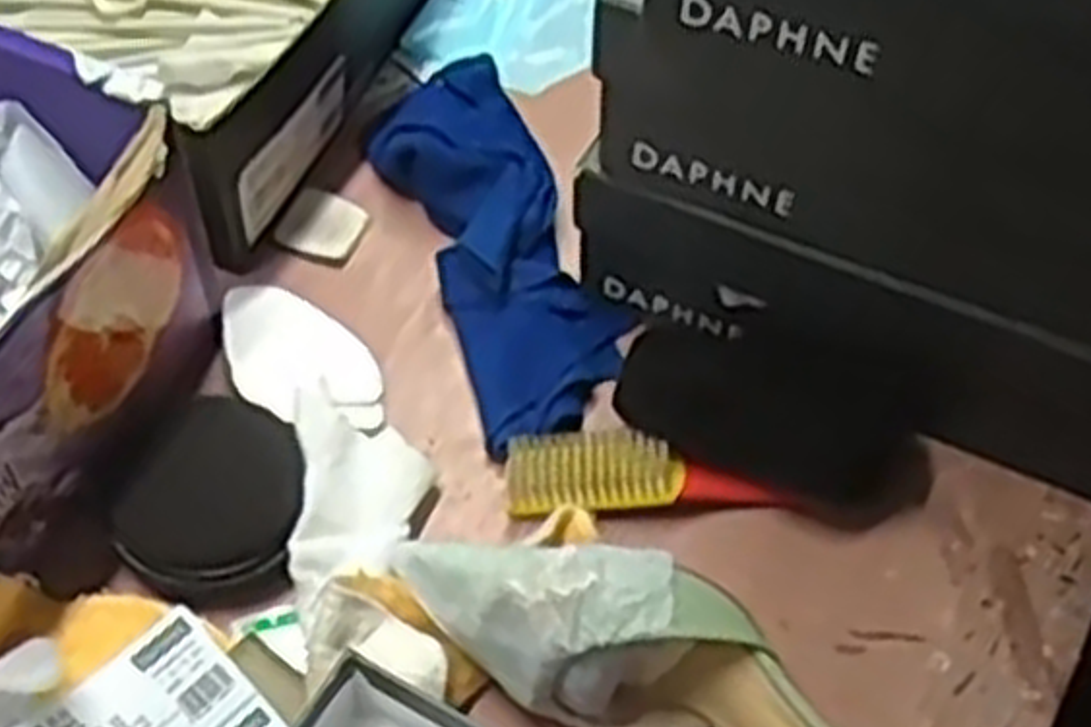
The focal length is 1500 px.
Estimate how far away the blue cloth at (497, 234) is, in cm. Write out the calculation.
Edge pixels: (433, 75), (579, 428)
Physical span ~ 19.2 cm
Span in pixels = sqrt((579 - 433)**2 + (428 - 75)**2) = 382 px
Depth = focal length * physical span / span in pixels = 1500 * 19.2 / 382 = 75.4 cm
